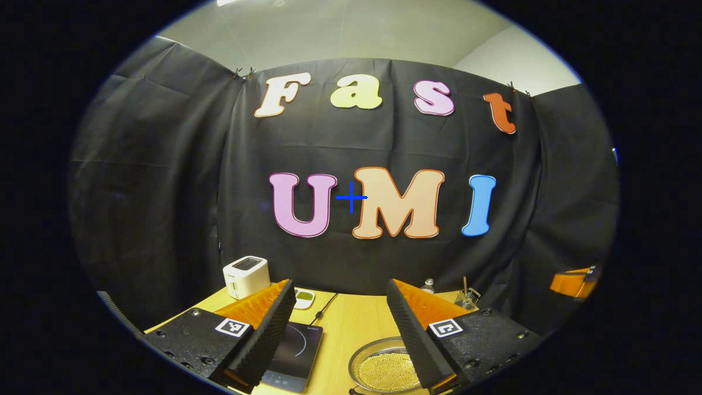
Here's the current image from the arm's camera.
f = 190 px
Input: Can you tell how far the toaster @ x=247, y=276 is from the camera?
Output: 545 millimeters.
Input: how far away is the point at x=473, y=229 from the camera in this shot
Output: 626 millimeters.
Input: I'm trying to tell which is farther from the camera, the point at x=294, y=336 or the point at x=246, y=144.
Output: The point at x=246, y=144.
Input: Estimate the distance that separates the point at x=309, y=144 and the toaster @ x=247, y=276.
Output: 624 millimeters.
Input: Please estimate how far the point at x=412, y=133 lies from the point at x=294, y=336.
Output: 876 millimeters.
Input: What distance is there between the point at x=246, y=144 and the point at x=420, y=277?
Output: 1038 millimeters.
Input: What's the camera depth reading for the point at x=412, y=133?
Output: 635 millimeters.
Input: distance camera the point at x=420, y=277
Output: 679 millimeters.
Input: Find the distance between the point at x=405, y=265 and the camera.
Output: 678 millimeters.
